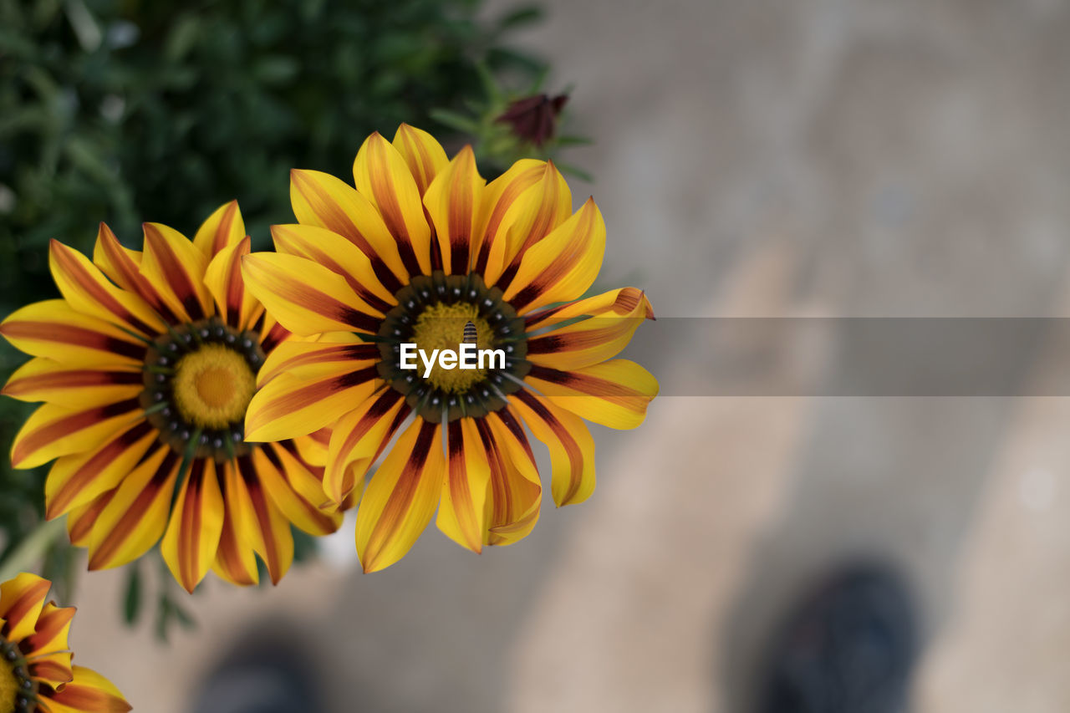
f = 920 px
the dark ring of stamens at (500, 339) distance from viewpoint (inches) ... 6.5
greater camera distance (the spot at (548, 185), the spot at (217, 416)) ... spot at (217, 416)
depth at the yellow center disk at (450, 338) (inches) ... 6.5
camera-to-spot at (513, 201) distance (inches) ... 5.8
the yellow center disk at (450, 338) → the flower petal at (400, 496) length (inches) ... 1.2
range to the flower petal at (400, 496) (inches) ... 5.9
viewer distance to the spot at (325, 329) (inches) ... 5.8
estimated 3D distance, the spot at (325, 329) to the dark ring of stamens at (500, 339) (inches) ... 1.3
